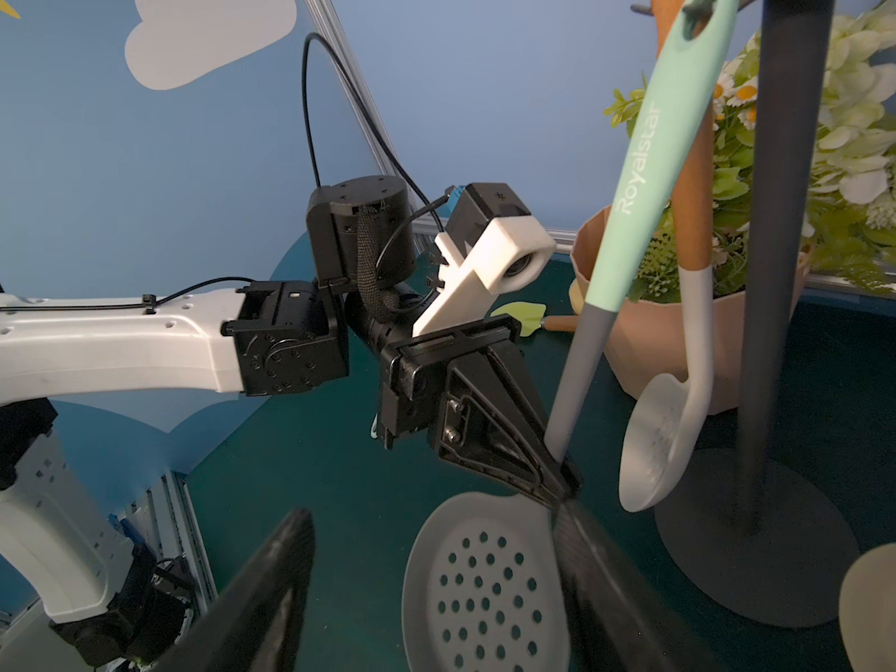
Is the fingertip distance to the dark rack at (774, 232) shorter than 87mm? No.
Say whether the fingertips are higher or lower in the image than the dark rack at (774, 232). Lower.
